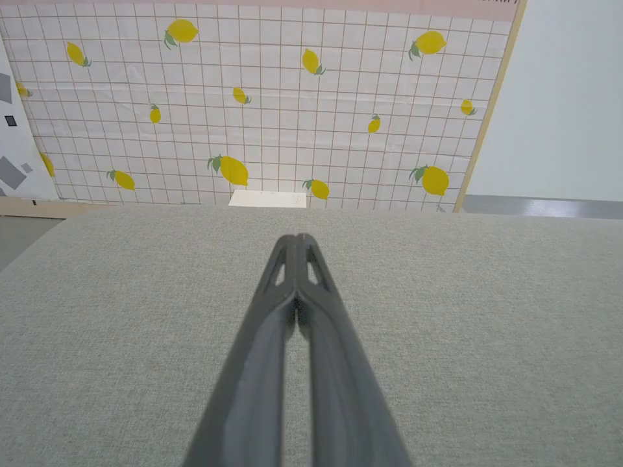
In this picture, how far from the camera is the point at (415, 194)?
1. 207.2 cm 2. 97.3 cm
2
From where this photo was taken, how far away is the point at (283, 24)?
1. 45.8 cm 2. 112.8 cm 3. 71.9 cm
3
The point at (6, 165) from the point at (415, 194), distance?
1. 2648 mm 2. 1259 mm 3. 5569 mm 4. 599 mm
2
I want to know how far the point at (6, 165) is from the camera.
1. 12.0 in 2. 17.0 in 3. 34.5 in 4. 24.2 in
3
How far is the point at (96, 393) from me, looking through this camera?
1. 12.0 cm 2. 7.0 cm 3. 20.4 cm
3
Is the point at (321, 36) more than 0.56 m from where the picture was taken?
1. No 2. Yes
2
